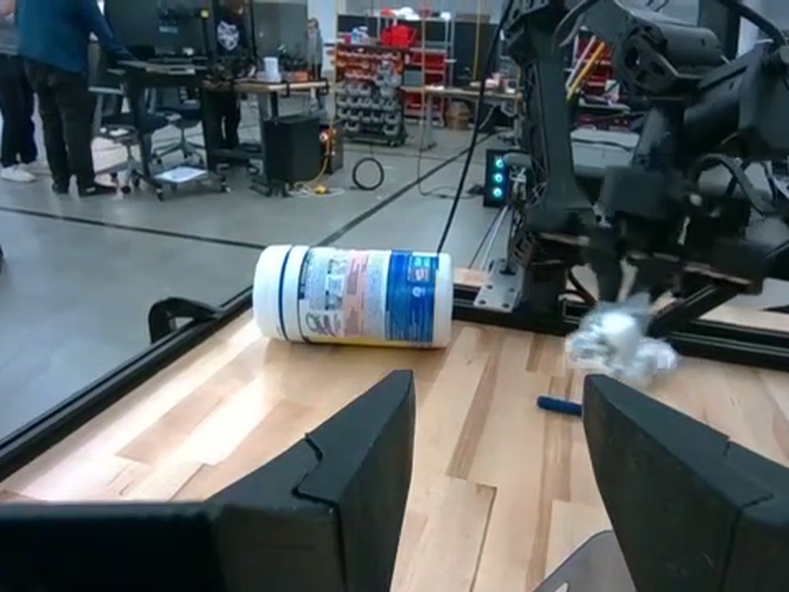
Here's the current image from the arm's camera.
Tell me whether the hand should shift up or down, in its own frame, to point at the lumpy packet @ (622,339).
down
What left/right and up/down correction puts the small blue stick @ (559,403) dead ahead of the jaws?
94 mm to the right, then 216 mm down
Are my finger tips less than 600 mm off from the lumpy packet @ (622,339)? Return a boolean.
true
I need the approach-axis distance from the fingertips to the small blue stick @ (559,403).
approximately 358 mm
